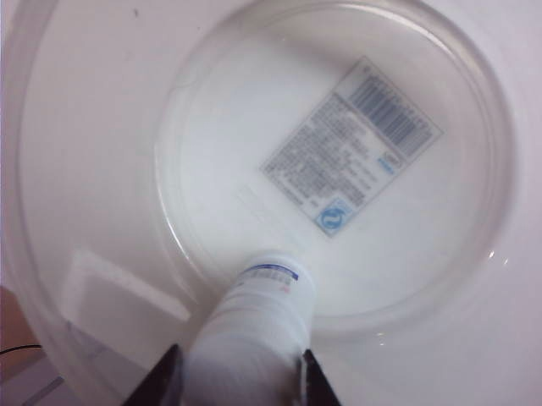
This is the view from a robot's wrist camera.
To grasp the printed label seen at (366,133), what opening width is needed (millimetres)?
Around 41 mm.
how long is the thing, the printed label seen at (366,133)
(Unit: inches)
Around 2.3 in.
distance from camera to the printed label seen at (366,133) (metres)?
Around 0.151 m.
